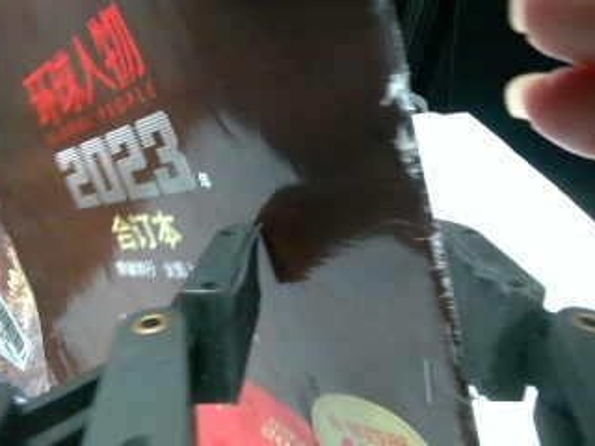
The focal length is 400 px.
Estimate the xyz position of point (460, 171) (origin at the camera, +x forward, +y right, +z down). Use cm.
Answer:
(47.6, 19.5, -6.1)

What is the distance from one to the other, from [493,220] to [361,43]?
0.392m

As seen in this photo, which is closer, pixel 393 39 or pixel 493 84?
pixel 393 39

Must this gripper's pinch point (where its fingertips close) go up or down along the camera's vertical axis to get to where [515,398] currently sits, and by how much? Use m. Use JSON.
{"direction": "down", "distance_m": 0.026}

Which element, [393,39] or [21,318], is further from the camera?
[21,318]

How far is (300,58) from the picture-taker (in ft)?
0.320

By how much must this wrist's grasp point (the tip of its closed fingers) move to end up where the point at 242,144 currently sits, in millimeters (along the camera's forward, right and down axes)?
(5, -30, -30)

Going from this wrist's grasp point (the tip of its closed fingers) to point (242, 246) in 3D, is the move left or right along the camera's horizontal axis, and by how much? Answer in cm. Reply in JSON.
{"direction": "left", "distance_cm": 2.6}

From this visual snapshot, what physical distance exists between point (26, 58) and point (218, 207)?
0.111 meters

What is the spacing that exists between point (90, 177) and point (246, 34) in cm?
10.0

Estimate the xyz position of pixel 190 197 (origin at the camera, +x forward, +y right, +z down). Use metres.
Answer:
(0.137, -0.036, -0.008)

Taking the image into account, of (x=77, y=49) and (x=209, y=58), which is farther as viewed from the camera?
(x=77, y=49)

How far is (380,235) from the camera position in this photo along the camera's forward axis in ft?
0.332

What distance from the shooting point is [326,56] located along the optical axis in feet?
0.308

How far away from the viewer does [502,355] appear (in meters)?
0.072

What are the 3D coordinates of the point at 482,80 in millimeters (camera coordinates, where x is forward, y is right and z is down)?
(1266, 593, -456)

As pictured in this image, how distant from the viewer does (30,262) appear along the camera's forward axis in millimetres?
220

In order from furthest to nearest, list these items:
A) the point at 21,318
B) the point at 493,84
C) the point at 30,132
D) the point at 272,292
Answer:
the point at 493,84 > the point at 21,318 > the point at 30,132 > the point at 272,292

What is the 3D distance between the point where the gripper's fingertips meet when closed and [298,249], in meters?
0.015

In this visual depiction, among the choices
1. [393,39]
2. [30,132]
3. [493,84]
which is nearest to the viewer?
[393,39]

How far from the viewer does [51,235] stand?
0.199m

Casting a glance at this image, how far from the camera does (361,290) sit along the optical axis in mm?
109

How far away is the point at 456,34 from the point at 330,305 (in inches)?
56.57

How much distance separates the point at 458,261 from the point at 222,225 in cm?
7.5

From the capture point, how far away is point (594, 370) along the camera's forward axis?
55mm

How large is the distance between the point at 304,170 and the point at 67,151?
117 millimetres

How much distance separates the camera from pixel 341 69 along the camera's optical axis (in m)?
0.093
